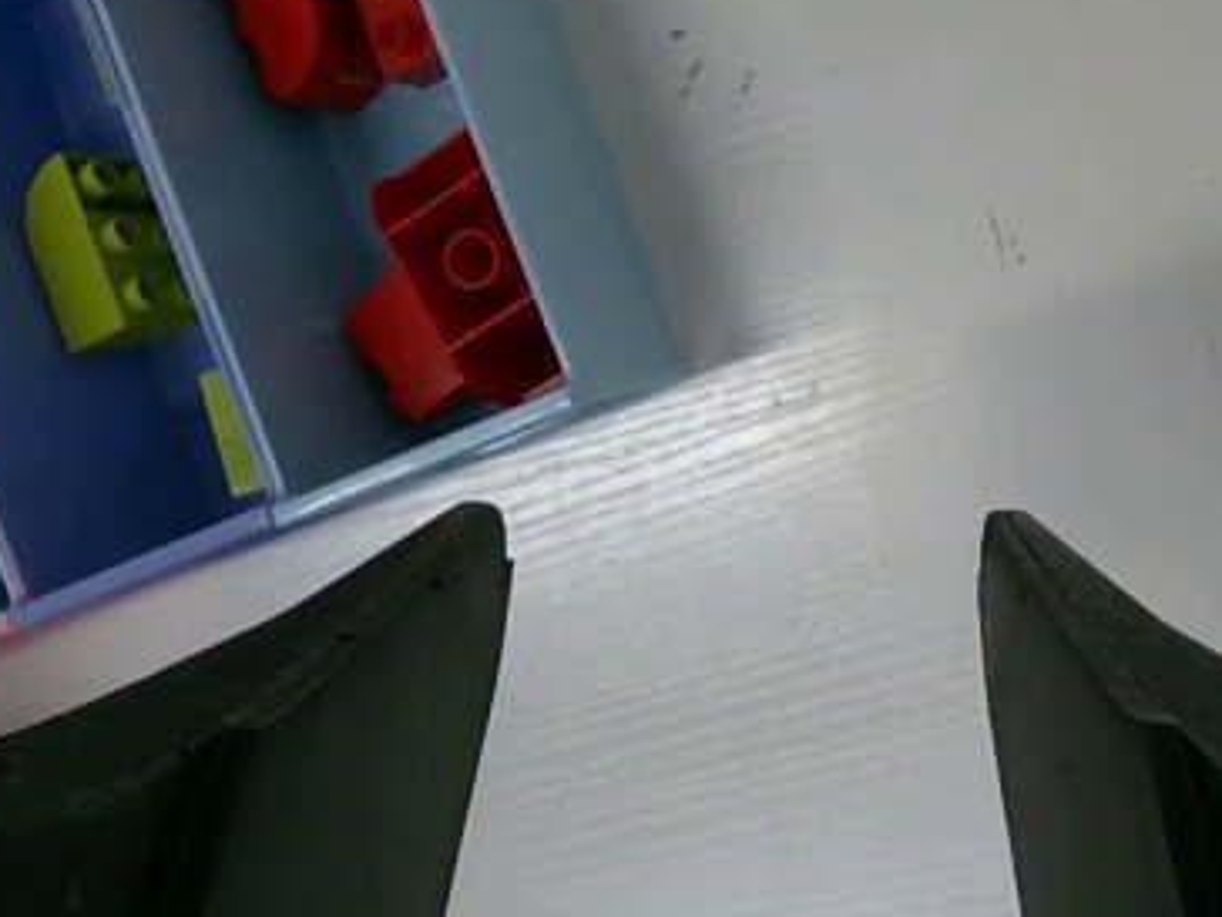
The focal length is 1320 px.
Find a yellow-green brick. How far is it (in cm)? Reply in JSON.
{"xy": [99, 243], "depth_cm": 33.1}
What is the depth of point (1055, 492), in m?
0.311
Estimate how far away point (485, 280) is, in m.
0.300
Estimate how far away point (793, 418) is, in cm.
32.5
